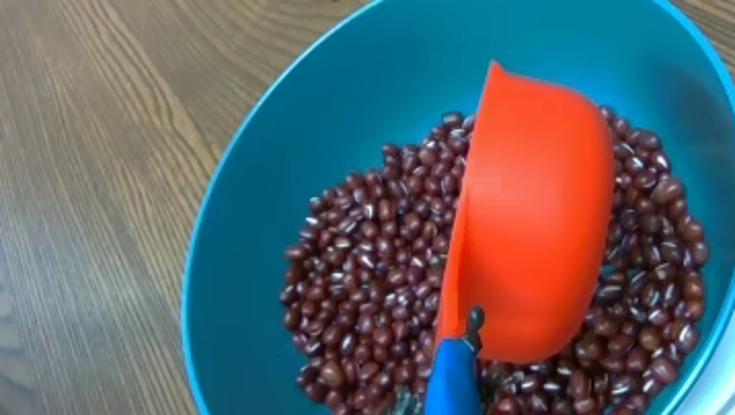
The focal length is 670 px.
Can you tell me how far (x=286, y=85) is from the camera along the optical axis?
0.772ft

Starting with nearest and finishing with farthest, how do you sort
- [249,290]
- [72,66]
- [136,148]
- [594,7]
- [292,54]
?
[594,7]
[249,290]
[292,54]
[136,148]
[72,66]

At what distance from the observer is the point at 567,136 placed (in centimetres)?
12.2

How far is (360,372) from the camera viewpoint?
0.720 ft

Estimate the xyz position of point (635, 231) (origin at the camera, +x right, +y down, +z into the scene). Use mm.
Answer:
(83, 7, 198)

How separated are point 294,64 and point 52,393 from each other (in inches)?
10.24

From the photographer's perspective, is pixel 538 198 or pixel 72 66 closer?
pixel 538 198

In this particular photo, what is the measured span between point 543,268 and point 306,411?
0.120 m

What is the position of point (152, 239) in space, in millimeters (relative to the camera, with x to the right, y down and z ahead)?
(-120, 18, 404)

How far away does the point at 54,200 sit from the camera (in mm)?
477

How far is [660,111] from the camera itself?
19.7cm

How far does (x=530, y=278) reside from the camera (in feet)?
0.383

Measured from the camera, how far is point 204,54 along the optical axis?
464 mm

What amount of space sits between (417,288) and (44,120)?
0.409 m

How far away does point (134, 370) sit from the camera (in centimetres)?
36.4

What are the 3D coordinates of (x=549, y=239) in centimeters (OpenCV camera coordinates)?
(3.2, 0.6, 11.6)

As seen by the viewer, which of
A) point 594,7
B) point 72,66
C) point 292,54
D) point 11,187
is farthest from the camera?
point 72,66

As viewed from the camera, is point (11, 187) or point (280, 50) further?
point (11, 187)

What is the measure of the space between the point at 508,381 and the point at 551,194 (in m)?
0.097

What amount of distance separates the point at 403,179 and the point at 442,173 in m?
0.015

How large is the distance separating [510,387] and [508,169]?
3.93 inches

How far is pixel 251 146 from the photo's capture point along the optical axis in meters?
0.235

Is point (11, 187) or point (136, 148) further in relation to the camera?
point (11, 187)
